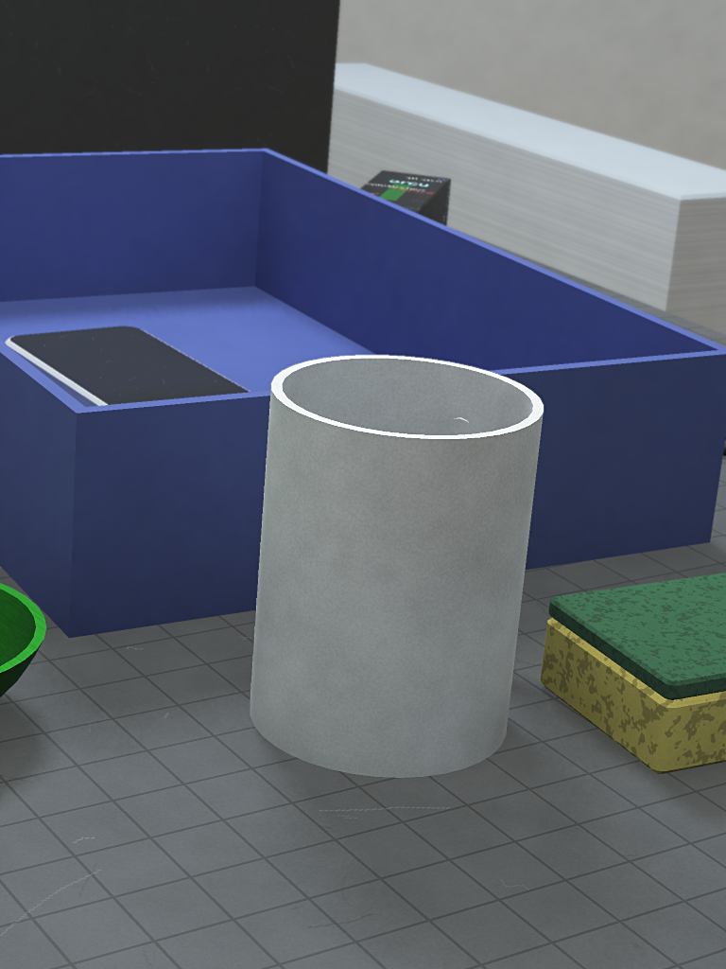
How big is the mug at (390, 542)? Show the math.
Physical span ≈ 12.6 cm
Opposite edges: (365, 775), (411, 357)
Apparent span = √((411 − 365)² + (775 − 357)²) = 421 px
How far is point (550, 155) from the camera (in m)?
2.093
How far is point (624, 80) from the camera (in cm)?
422.0
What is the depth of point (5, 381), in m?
0.666
